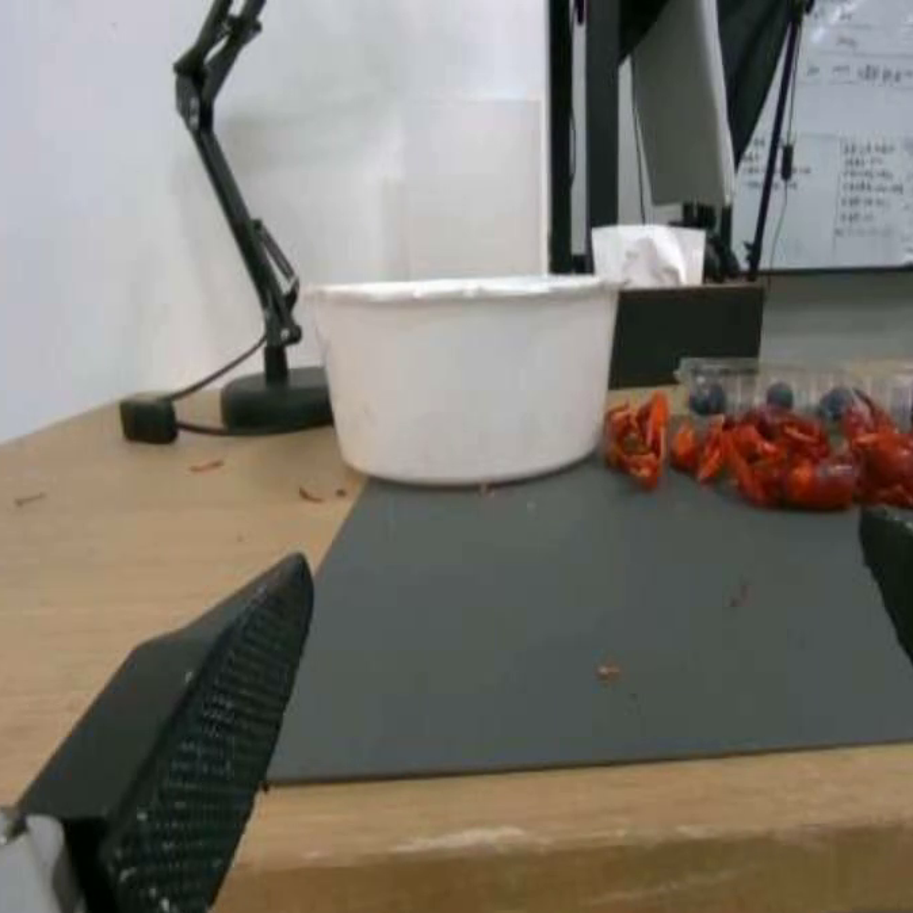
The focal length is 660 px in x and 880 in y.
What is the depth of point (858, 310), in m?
2.729
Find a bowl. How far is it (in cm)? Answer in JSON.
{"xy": [466, 381], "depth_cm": 38.1}
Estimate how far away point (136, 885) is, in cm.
6.9
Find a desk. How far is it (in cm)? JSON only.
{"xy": [39, 541], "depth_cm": 36.5}
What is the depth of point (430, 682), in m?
0.224
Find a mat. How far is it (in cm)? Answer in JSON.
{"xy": [581, 610], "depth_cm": 26.6}
